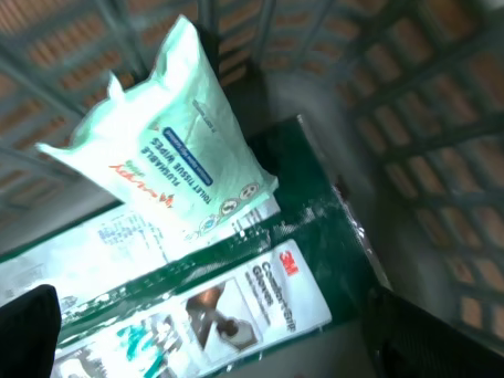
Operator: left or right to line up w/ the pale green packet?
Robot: Left.
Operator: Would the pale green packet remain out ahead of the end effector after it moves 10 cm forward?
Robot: No.
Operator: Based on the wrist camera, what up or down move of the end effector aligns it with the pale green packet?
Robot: Up 1.2 cm.
